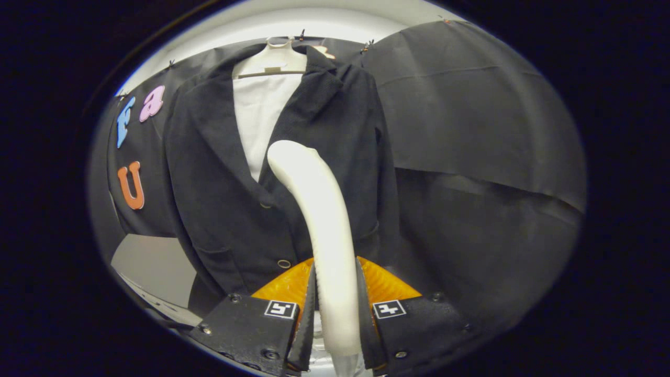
viewer distance to the white shirt seen at (259, 120) ... 199 mm
the dark jacket seen at (220, 210) camera distance ... 191 mm
estimated depth of the steamer seen at (319, 220) ... 114 mm
depth at the point at (368, 191) ... 282 mm
